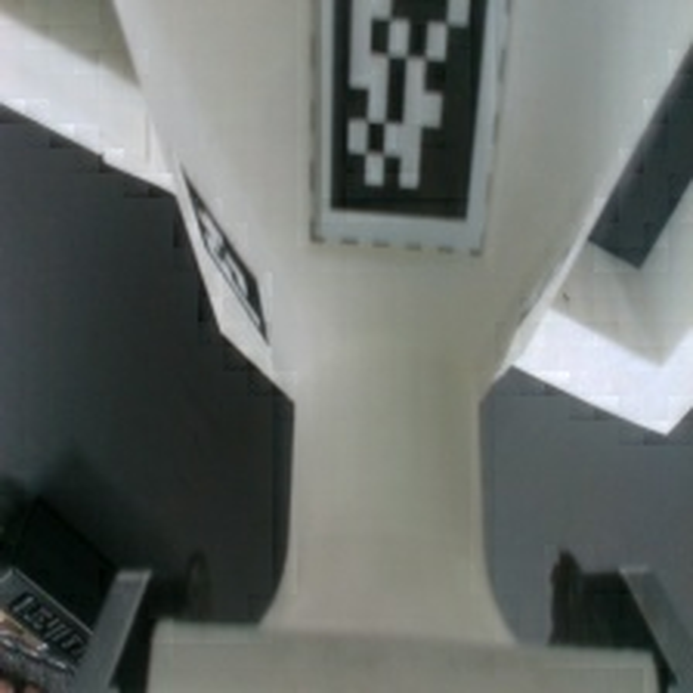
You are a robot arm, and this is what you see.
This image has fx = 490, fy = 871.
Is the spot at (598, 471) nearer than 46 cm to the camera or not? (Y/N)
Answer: Y
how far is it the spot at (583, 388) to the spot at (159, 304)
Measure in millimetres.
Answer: 194 mm
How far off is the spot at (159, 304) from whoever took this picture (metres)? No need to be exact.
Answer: 0.24 m
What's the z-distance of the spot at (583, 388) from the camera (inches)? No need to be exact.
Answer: 8 in
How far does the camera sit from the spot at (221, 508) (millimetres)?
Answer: 321 mm
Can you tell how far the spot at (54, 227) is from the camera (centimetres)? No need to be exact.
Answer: 23 cm
